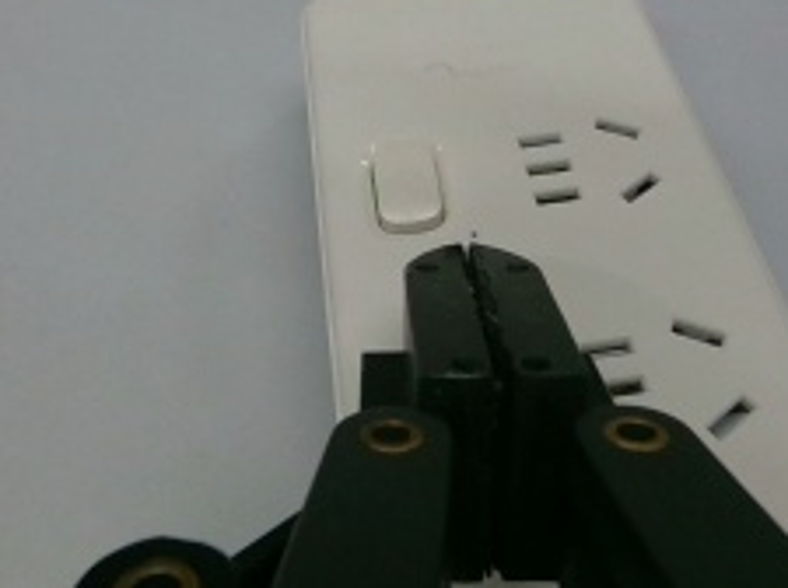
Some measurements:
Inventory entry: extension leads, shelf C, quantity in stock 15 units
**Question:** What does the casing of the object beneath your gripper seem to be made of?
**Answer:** It seems to be made of smooth, hard plastic.

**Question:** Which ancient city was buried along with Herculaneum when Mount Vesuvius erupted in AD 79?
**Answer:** Pompeii

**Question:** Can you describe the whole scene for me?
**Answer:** A white power strip with a rocker switch and groups of socket slots lies on a plain, pale grey surface. Your black gripper reaches in from the bottom with its jaws closed, covering part of the strip. Nothing is plugged into the sockets that can be seen.

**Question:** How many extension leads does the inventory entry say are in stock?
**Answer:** The entry lists 15 units in stock.

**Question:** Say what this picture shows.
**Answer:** It shows your black gripper, with its jaws closed, in front of a white power strip with a switch and socket slots.

